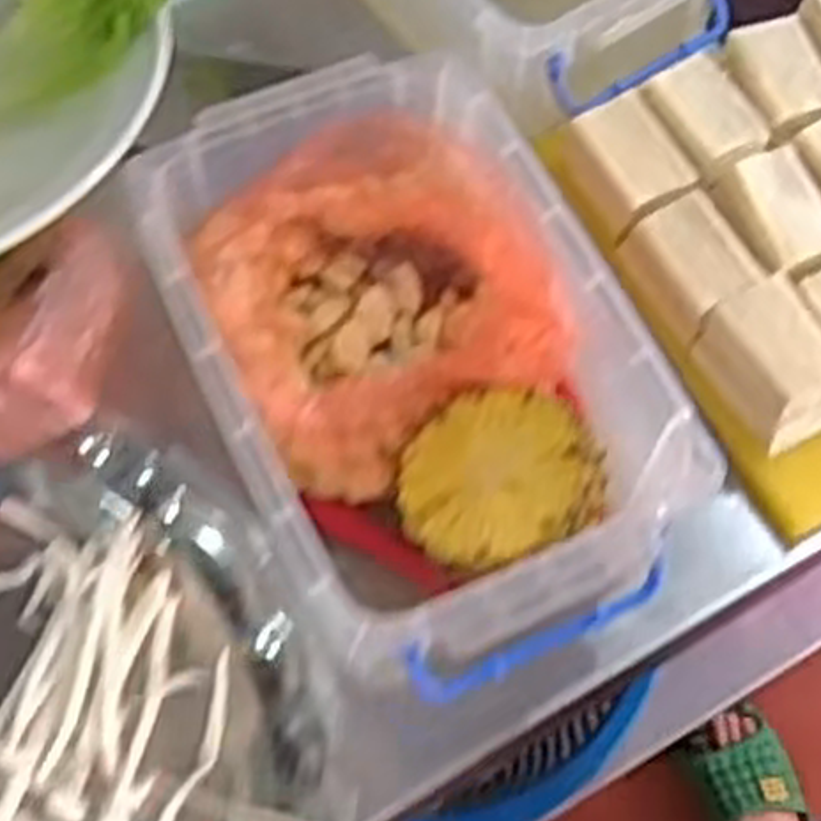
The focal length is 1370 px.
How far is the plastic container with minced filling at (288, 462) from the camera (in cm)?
74.8
